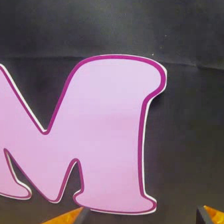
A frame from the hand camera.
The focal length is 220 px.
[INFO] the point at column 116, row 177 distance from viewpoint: 31.5 cm
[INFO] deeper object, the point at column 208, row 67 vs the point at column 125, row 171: the point at column 125, row 171
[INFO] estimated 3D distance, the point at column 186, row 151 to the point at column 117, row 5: 24.0 cm
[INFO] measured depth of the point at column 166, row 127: 27.4 cm
